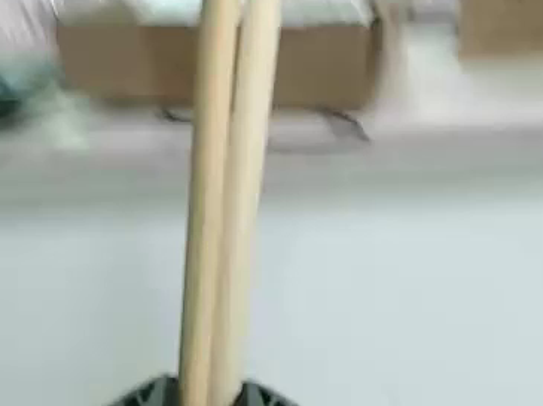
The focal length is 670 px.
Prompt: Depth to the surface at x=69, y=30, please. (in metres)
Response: The surface at x=69, y=30 appears at a camera distance of 0.385 m.

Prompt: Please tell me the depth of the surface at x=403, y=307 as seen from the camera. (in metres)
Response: In this image, the depth of the surface at x=403, y=307 is roughly 0.468 m.

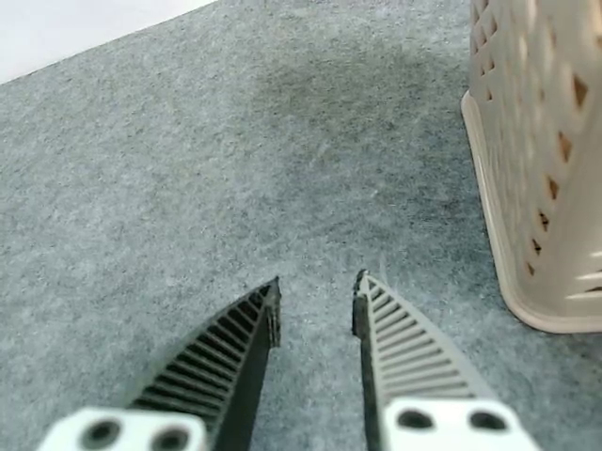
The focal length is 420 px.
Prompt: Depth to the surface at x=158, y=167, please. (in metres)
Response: The surface at x=158, y=167 appears at a camera distance of 0.276 m.

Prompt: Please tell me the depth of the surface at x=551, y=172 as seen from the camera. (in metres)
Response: In this image, the depth of the surface at x=551, y=172 is roughly 0.109 m.

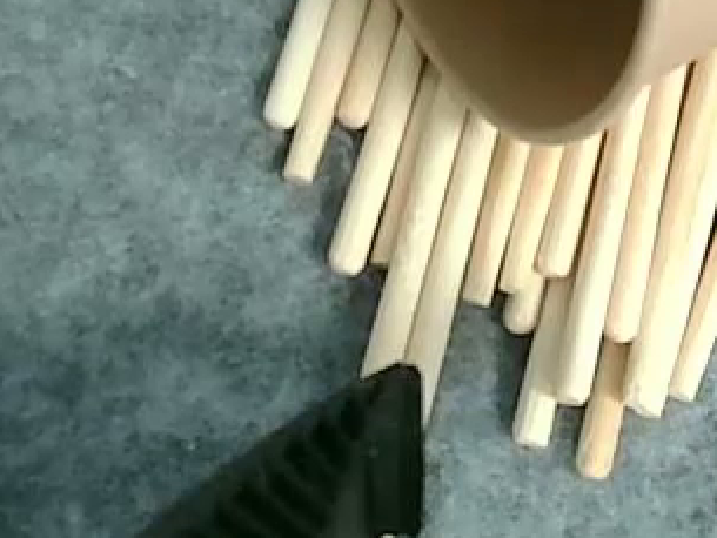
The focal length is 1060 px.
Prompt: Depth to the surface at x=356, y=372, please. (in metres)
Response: The surface at x=356, y=372 appears at a camera distance of 0.164 m.

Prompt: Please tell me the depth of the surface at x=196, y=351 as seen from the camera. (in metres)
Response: In this image, the depth of the surface at x=196, y=351 is roughly 0.162 m.

